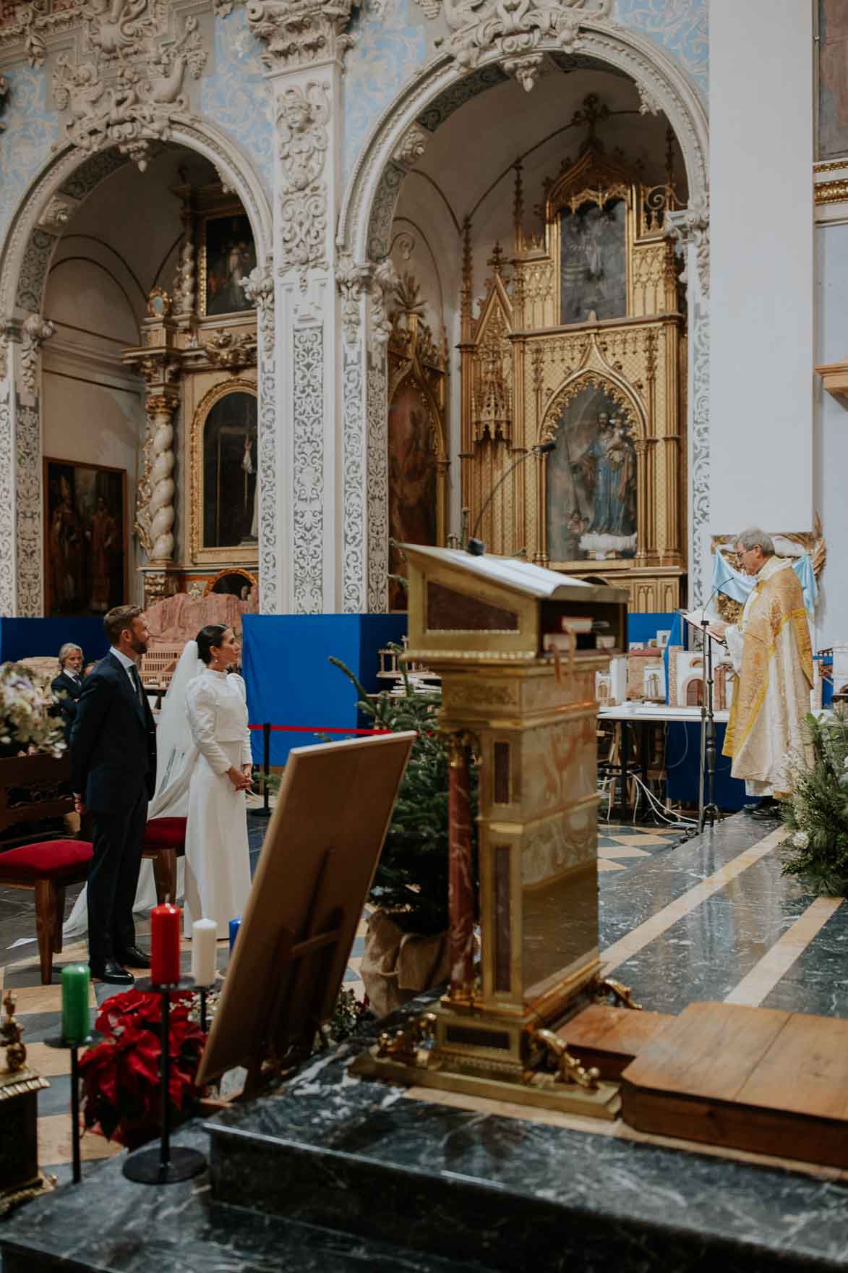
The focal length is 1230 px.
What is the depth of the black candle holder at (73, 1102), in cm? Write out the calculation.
Edges: (53, 1036), (81, 1181)
True size ≈ 35.5 cm
Apparent size = √((81 − 53)² + (1181 − 1036)²) = 148 px
Depth = focal length × true size ÷ apparent size = 1230 × 35.5 ÷ 148 = 295.0 cm
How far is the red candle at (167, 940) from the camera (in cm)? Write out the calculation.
Edges: (166, 903), (165, 988)
True size ≈ 20.5 cm
Apparent size = √((166 − 165)² + (988 − 903)²) = 85 px
Depth = focal length × true size ÷ apparent size = 1230 × 20.5 ÷ 85 = 296.6 cm
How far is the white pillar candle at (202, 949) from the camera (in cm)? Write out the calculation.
Edges: (204, 918), (203, 988)
True size ≈ 17.8 cm
Apparent size = √((204 − 203)² + (988 − 918)²) = 70 px
Depth = focal length × true size ÷ apparent size = 1230 × 17.8 ÷ 70 = 312.8 cm
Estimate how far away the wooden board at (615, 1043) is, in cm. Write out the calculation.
Edges: (661, 1013), (604, 1079)
True size ≈ 22.1 cm
Apparent size = √((661 − 604)² + (1079 − 1013)²) = 87 px
Depth = focal length × true size ÷ apparent size = 1230 × 22.1 ÷ 87 = 312.4 cm
